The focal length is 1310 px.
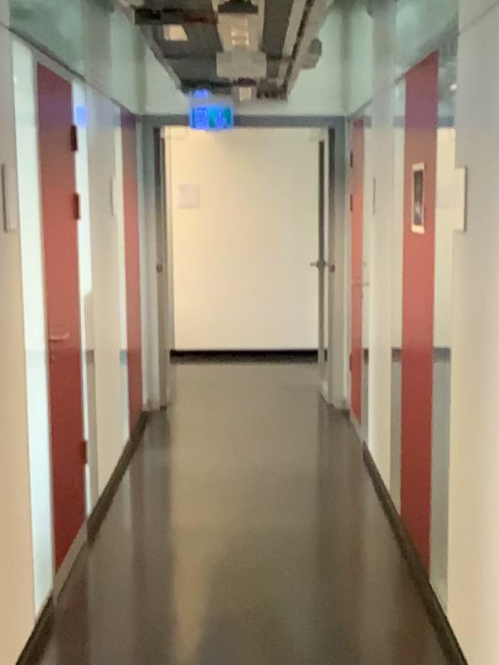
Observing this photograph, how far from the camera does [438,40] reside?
192 inches

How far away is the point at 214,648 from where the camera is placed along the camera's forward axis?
4.63 m

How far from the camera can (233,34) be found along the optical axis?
16.5ft

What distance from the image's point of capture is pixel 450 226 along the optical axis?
14.9 feet

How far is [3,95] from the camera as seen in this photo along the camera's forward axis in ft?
13.6

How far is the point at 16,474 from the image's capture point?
14.2ft

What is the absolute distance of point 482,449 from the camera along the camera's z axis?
3869 millimetres
